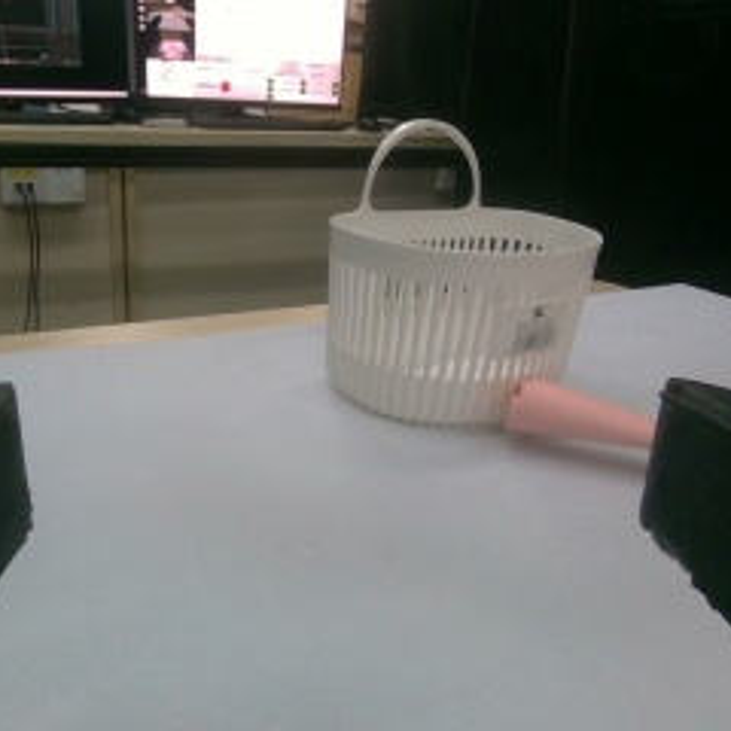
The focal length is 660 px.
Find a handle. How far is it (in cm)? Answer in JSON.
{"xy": [421, 126], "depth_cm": 39.7}
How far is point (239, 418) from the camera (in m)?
0.366
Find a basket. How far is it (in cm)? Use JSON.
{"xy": [458, 284], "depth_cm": 32.8}
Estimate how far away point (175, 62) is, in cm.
173.4
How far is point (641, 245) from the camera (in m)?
1.319
